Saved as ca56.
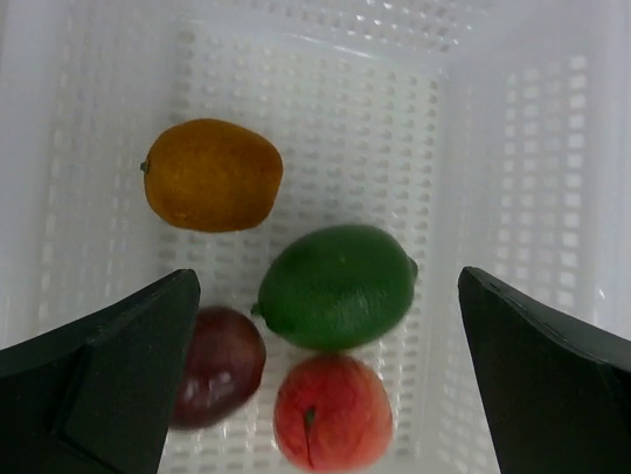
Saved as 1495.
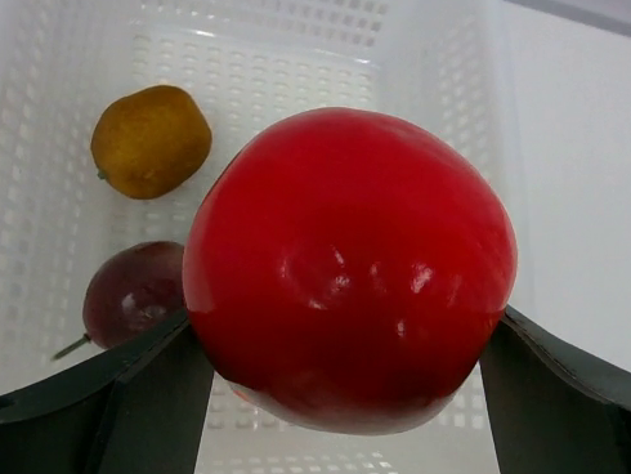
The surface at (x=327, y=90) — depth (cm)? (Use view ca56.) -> 27.9
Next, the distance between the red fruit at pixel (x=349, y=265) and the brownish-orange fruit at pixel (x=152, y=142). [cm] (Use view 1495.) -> 21.3
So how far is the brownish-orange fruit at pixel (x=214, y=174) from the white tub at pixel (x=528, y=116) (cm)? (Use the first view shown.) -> 17.9
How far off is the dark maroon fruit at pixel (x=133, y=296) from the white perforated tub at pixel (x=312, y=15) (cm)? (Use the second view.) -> 22.7
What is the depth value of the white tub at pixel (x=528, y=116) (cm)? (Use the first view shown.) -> 25.6
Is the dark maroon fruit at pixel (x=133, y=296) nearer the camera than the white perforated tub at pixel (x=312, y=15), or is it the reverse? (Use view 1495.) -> dark maroon fruit
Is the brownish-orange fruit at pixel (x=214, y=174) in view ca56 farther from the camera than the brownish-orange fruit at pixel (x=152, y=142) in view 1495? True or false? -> false
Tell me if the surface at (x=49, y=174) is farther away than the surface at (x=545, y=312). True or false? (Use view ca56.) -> true
